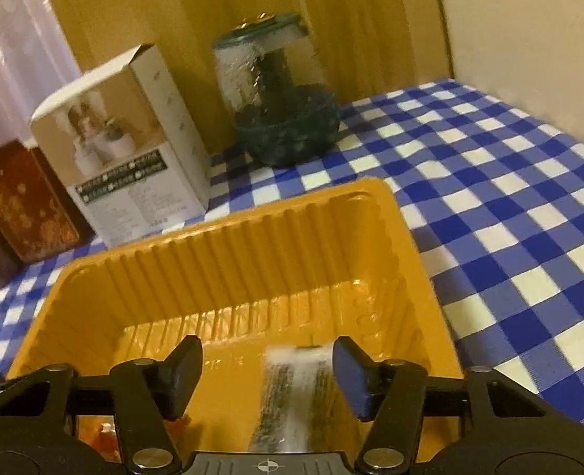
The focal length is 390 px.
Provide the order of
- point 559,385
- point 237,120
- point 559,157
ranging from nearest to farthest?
point 559,385
point 559,157
point 237,120

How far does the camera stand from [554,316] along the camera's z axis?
20.6 cm

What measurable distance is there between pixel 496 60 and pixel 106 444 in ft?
1.868

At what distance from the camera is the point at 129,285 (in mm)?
295

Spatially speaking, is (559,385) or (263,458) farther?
(559,385)

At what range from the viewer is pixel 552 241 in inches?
9.92

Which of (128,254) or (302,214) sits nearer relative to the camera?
(302,214)

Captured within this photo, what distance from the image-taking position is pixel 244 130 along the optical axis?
0.424 meters

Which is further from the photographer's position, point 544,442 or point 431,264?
point 431,264

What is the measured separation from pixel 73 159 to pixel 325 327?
0.999 feet

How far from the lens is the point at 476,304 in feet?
0.774

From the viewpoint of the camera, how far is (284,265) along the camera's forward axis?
281 millimetres

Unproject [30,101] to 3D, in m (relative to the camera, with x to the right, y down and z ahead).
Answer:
(-0.929, -0.502, 1.127)

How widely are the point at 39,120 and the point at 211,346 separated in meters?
0.286

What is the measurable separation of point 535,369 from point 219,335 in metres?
0.216

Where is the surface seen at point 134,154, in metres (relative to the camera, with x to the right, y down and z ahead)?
(-0.157, -0.085, 0.368)

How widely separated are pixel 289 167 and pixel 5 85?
1.288 meters

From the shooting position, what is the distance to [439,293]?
252mm

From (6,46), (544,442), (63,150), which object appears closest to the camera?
(544,442)

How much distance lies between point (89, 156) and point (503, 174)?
0.409m

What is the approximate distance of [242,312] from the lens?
291 mm

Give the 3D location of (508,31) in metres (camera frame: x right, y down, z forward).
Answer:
(0.265, -0.249, 0.377)

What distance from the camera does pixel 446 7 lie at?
47.5cm
